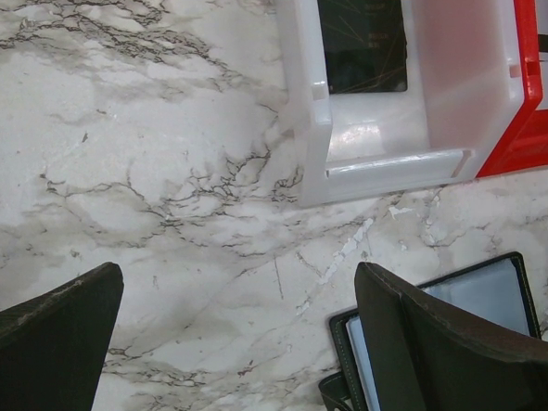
Q1. Would you say the black card holder seen at (341,385) is left or right of the gripper?
A1. right

Q2. Please report the distance between the lens and the black card holder seen at (341,385). (Unit: mm)
A2. 285

